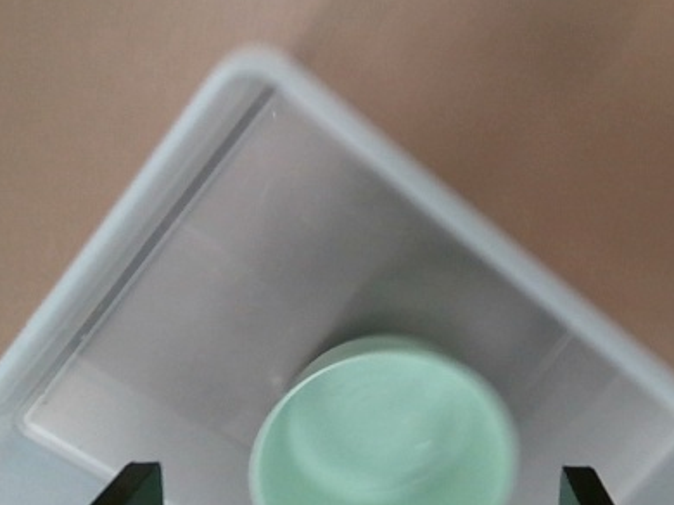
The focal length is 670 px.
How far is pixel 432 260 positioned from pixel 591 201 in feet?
0.267

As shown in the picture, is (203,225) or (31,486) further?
(31,486)

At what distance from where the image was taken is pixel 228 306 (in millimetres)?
326

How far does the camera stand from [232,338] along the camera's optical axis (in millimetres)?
331

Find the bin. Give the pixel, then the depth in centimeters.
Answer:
(159, 218), 31.3 centimeters

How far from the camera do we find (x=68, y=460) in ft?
1.146

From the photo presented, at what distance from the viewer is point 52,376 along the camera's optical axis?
0.336 metres

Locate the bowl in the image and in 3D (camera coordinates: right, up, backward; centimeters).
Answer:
(382, 452), at (2.3, -9.8, -33.3)

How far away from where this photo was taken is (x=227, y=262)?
31.9 cm

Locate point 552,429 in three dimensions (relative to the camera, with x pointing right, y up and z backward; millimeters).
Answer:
(113, -93, -346)

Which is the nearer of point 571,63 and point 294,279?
point 571,63

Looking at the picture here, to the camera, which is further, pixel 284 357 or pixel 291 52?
pixel 284 357

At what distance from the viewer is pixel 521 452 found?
350mm

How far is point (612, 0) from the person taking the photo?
28.2 cm

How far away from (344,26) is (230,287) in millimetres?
131

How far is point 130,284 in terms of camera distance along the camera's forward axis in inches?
12.69

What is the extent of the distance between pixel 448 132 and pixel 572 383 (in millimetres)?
147

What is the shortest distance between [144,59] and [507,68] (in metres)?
0.158

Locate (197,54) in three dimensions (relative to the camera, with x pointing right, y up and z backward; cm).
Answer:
(-5.9, 8.5, -29.1)
